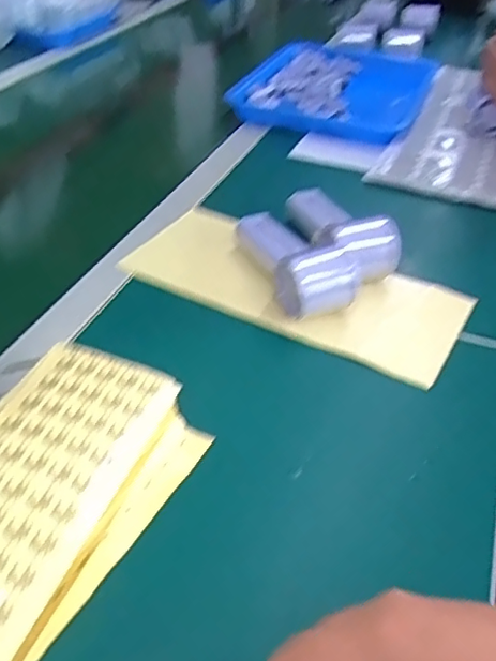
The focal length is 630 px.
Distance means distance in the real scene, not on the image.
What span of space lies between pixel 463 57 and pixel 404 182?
82.8cm

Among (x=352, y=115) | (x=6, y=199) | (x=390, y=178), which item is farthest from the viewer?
(x=6, y=199)

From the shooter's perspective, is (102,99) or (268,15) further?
(268,15)

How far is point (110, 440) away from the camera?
40.6cm

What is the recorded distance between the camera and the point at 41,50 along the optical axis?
1151mm

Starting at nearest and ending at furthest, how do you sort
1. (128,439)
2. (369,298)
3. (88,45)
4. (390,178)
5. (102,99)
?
(128,439) → (369,298) → (390,178) → (88,45) → (102,99)

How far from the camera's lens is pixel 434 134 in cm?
87.0

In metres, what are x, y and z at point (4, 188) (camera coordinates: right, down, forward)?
(-0.666, -0.389, 1.748)

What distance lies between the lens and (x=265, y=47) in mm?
2100

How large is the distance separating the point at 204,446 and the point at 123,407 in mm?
64

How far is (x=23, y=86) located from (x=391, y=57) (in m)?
0.66

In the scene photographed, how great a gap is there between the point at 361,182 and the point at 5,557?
611mm

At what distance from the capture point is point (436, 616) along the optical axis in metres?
0.27

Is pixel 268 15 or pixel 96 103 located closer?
pixel 96 103

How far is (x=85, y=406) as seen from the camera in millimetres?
425

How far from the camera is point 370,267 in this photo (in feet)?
1.88

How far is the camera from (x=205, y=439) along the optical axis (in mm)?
450

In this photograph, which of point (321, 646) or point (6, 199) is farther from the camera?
point (6, 199)

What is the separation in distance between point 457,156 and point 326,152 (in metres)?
0.17

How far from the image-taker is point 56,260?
197.6 cm

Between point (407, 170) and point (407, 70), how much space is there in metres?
0.35

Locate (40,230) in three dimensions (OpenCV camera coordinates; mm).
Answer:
(-619, -295, 1897)

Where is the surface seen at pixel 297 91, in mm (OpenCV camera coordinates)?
(75, -363, 989)
